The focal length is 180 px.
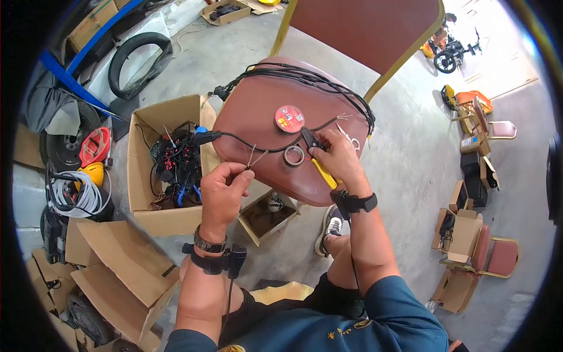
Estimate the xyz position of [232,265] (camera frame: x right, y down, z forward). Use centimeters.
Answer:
(-10.4, 16.8, 31.0)

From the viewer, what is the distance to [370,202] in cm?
33.1

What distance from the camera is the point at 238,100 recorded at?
42.7cm

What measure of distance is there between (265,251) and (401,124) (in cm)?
124.0

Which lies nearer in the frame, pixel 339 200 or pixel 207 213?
pixel 207 213

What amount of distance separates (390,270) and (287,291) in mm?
414

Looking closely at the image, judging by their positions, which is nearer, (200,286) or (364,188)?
(200,286)

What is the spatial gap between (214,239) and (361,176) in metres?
0.30

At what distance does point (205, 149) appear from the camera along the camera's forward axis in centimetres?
55.8

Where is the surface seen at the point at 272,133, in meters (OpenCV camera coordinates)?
(-0.033, -0.109, 0.423)

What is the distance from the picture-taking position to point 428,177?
1111mm

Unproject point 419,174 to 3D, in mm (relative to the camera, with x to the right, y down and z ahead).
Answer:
(1009, -36, 1086)

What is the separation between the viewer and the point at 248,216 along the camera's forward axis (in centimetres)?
84.1

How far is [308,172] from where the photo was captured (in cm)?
42.3

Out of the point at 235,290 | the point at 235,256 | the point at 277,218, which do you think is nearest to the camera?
the point at 235,256

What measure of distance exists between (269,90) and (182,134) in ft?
1.65

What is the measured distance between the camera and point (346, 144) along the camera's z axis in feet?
1.17

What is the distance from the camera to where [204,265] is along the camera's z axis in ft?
0.87

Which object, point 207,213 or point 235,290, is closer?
point 207,213

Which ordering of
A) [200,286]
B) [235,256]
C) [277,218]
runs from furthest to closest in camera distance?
[277,218] > [235,256] > [200,286]

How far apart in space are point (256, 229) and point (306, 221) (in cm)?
25.2

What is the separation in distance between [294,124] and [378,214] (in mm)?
280

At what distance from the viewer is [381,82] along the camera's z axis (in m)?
0.48
